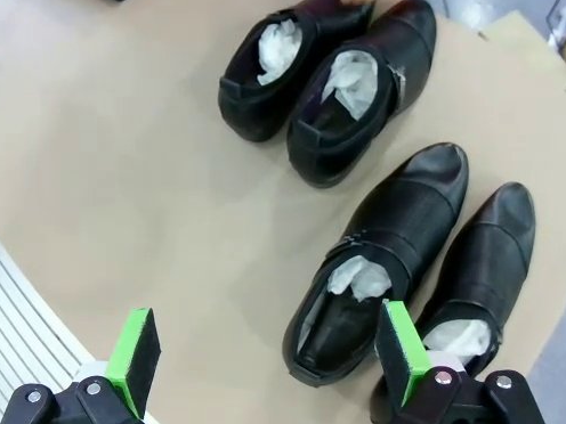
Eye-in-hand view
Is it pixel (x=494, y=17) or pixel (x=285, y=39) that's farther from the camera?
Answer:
pixel (x=494, y=17)
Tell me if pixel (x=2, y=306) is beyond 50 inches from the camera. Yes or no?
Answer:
No
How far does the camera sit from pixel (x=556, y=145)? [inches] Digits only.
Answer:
16.2
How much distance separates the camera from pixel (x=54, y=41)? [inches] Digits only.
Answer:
22.1
